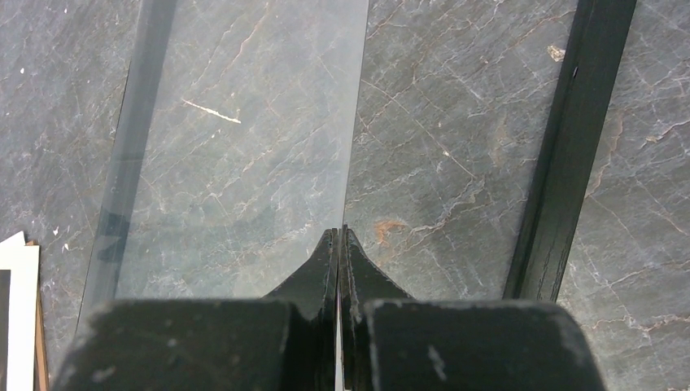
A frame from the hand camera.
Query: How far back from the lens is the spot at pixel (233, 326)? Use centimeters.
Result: About 3.2 cm.
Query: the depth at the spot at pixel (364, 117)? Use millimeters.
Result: About 215 mm.
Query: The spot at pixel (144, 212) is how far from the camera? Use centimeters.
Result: About 29.7 cm.
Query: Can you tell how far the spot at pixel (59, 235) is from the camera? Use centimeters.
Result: About 35.1 cm.
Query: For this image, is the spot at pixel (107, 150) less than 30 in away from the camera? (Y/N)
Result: Y.
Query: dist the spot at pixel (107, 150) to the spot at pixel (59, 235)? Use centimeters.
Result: About 10.9 cm.
